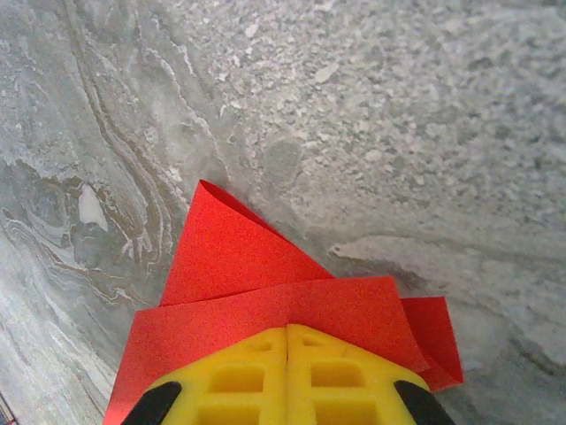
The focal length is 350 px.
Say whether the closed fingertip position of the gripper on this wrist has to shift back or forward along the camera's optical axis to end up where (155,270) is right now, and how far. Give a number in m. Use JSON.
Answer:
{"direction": "forward", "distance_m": 0.031}

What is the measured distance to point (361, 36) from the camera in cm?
6.8

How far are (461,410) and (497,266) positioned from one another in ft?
0.11

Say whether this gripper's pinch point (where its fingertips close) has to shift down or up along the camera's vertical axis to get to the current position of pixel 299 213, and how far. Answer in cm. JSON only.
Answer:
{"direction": "up", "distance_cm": 3.5}

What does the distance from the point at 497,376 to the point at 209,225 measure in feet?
0.25

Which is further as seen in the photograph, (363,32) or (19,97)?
(19,97)

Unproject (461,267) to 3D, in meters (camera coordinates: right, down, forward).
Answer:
(0.034, 0.011, 0.067)

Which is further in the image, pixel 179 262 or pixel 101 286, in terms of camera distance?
pixel 101 286

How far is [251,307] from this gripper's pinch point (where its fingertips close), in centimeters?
1.4

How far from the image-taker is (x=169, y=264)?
11.9 centimetres

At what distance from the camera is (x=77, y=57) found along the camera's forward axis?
125 mm

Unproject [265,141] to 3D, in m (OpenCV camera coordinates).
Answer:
(-0.005, -0.018, 0.086)

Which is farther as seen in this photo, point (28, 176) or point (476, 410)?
point (28, 176)

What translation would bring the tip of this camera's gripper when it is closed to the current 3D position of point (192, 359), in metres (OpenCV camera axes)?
(-0.032, 0.014, 0.022)

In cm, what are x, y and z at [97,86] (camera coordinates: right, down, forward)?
(-6.6, -4.5, 12.1)

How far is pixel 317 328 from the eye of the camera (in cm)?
8.5

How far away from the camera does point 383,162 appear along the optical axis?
0.233 feet

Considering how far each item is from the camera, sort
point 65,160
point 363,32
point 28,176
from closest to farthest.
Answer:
point 363,32 < point 65,160 < point 28,176

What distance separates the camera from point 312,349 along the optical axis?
0.08 metres

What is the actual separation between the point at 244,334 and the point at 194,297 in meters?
0.02

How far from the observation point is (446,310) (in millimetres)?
69

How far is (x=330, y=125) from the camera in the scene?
0.248 ft

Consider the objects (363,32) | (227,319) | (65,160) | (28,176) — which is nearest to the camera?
(363,32)

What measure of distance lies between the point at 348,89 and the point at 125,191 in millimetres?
90

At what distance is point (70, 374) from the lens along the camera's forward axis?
0.19 m

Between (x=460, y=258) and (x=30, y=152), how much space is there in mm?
186

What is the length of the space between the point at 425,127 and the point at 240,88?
4.6cm
